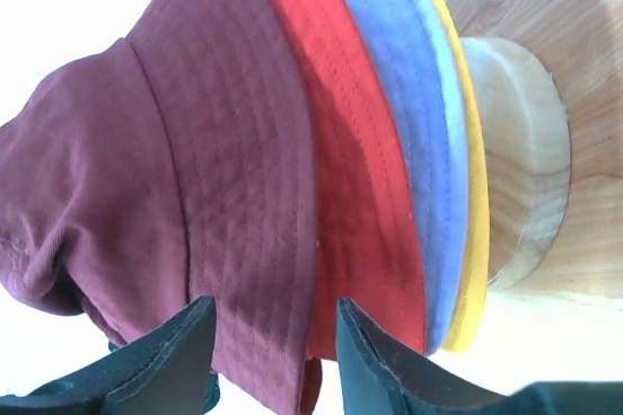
If the orange hat seen at <370, 261> stays put and the maroon hat seen at <147, 185> is nudged sideways toward it, is the maroon hat seen at <147, 185> nudged right or left?

right

Which way would a fan aimed from the maroon hat seen at <147, 185> at the orange hat seen at <370, 261> push the air, right or left as seen by the camera?

right

Suppose the photo is turned upside down. Does the orange hat seen at <370, 261> end up nearer the top than the maroon hat seen at <147, 185>?

yes

